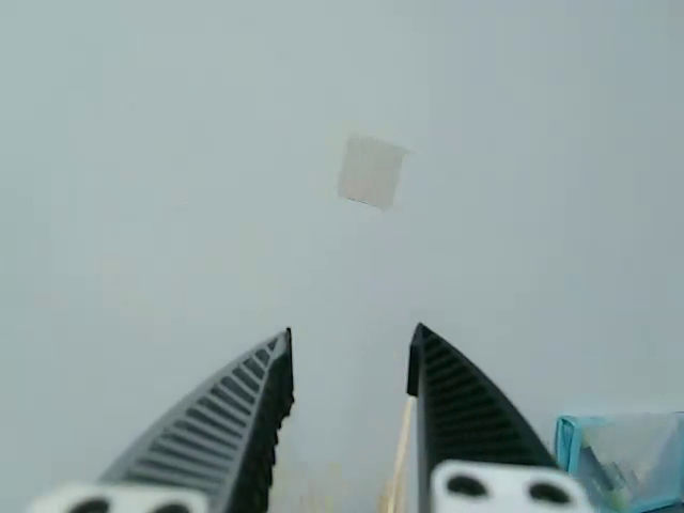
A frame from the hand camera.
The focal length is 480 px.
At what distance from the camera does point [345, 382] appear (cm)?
47.4 centimetres
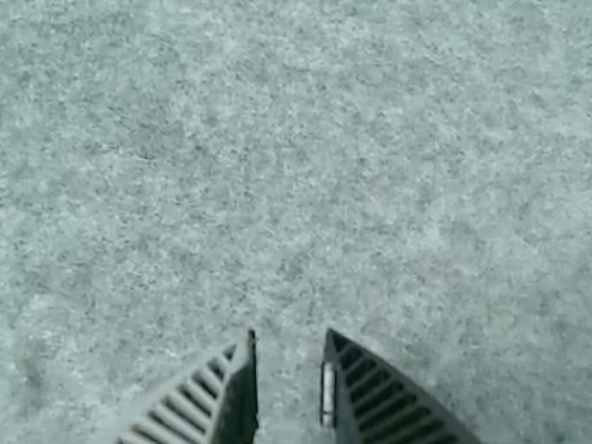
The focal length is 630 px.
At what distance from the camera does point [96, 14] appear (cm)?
22.0 centimetres
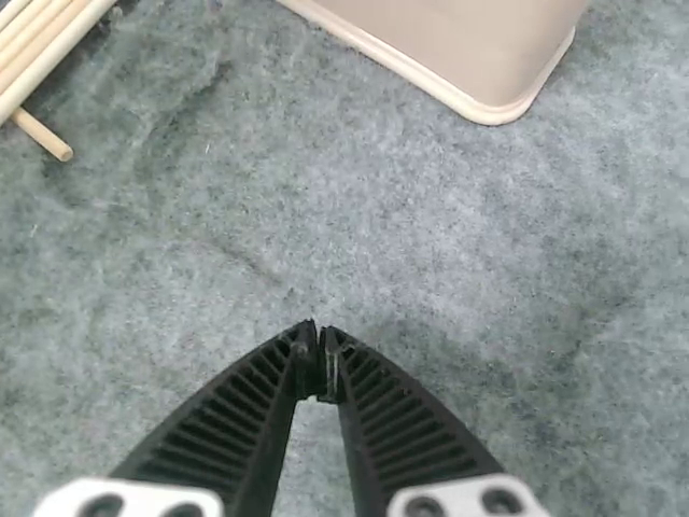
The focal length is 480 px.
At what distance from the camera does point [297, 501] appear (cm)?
14.2 centimetres
